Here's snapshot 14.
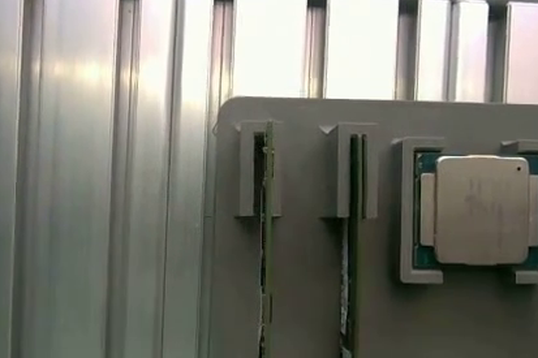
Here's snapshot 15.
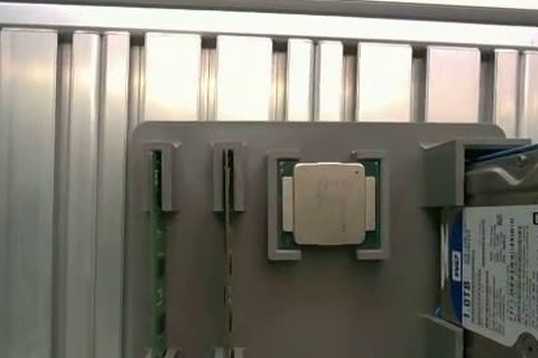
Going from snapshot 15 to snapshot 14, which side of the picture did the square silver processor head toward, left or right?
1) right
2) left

1

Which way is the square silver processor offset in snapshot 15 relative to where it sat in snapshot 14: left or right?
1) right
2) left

2

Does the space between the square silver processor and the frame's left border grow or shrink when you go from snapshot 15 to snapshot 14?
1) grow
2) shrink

1

